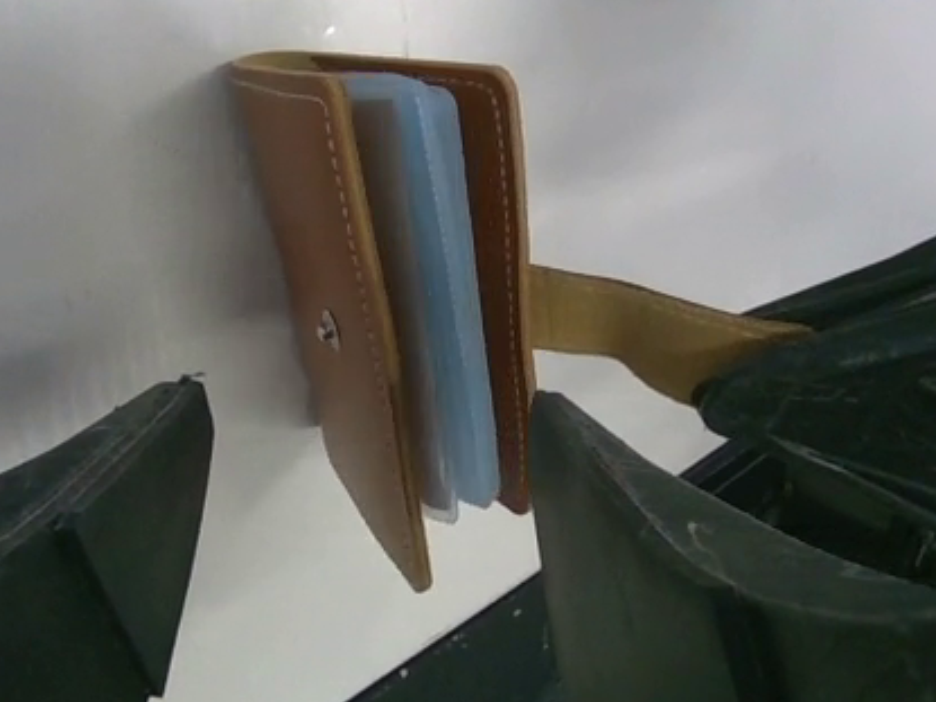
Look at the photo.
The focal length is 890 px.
Could you work out how far sideways the hand must move to line up with the brown card holder at column 677, row 341 in cm?
=> right: 5.8
How far is it, along the gripper's heading, from the fingertips to the brown card holder at column 677, row 341 in cm? Leave out the unit.
=> 1.6
